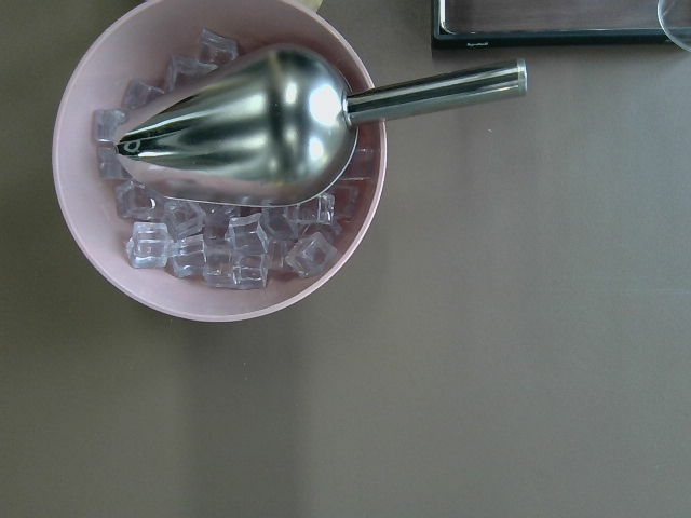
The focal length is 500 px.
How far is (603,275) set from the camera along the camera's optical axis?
37.9cm

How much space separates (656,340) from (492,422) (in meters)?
0.14

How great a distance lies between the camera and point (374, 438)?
38.6 cm

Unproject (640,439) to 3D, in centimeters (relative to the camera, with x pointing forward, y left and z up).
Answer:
(37.6, -22.2, -13.8)

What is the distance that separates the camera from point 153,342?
39.5cm

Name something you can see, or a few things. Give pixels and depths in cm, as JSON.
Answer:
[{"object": "metal scoop", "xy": [248, 123], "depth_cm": 28.1}, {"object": "pink ice bowl", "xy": [110, 246], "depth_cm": 31.8}]

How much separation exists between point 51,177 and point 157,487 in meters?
0.26

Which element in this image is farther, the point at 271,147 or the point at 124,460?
the point at 124,460

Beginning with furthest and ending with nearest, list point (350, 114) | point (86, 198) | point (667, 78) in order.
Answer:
point (667, 78), point (86, 198), point (350, 114)

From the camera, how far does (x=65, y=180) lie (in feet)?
0.99

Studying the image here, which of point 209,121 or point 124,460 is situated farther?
point 124,460

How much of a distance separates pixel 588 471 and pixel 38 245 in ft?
1.52

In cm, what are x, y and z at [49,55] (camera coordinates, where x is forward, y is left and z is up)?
(40.2, 24.1, 16.3)

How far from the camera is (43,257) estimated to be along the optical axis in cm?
40.0

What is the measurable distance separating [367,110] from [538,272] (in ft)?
0.64

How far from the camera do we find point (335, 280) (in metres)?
0.39

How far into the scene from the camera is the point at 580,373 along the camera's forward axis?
0.38 m

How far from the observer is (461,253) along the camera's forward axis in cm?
38.4
